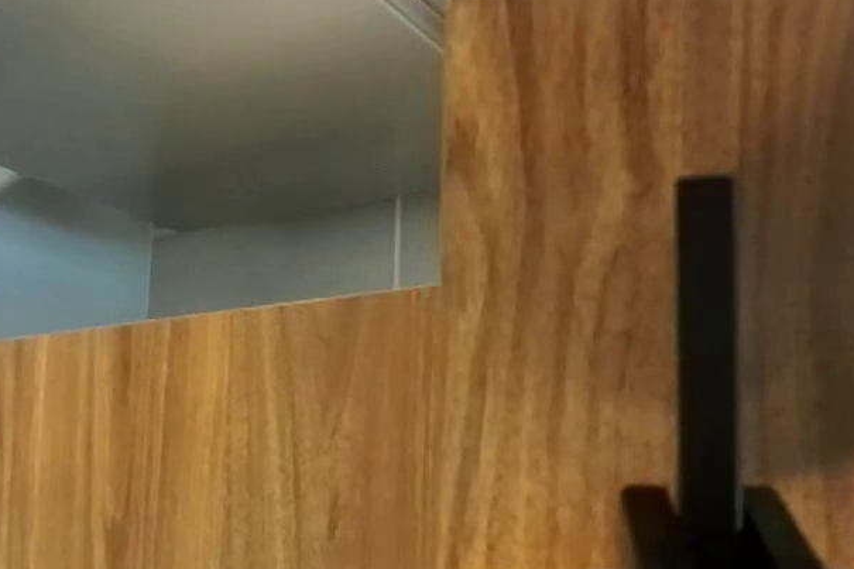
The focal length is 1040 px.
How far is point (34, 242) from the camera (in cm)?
85.4
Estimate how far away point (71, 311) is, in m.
0.881
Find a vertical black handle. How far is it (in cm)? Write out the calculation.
Pixel: (706, 319)
Edges: (706, 175), (710, 564)
Span in the image = √((710 − 706)² + (564 − 175)²) = 389 px
Physical span ≈ 5.6 cm
Distance from the camera = focal length × physical span / span in the image = 1040 × 5.6 / 389 = 15.0 cm
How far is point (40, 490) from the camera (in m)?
0.516
